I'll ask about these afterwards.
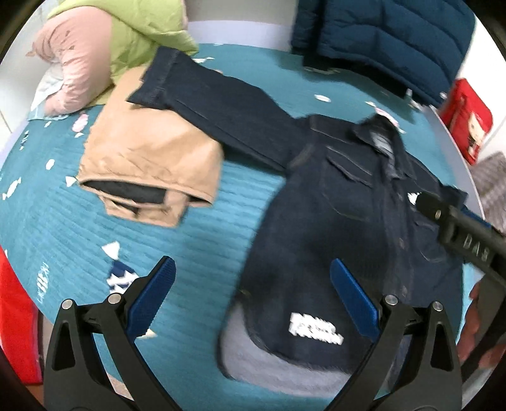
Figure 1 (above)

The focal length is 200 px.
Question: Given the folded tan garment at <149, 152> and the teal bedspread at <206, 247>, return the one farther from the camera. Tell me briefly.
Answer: The teal bedspread sits farther back.

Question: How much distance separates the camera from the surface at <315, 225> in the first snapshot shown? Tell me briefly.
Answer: Roughly 29.1 centimetres from the viewpoint.

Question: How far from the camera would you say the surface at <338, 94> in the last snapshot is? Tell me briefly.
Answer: I'd estimate 52.7 centimetres.

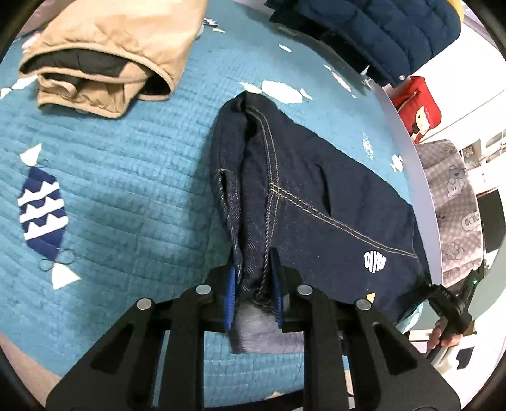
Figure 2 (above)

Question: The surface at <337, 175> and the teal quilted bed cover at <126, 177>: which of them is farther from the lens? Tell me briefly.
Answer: The farther one is the surface at <337, 175>.

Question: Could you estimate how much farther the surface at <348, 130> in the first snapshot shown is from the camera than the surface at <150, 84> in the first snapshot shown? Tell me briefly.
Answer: Just about 17.9 centimetres.

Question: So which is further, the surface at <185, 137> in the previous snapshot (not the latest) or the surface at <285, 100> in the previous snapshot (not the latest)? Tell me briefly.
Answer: It's the surface at <285, 100> in the previous snapshot (not the latest).

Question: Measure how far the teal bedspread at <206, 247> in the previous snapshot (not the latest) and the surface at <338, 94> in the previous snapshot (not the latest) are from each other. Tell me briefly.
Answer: It's about 60.7 centimetres.

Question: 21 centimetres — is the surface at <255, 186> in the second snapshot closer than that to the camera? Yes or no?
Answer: Yes.

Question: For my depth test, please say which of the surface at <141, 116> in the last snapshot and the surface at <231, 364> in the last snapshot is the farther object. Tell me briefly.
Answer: The surface at <141, 116> in the last snapshot is deeper.

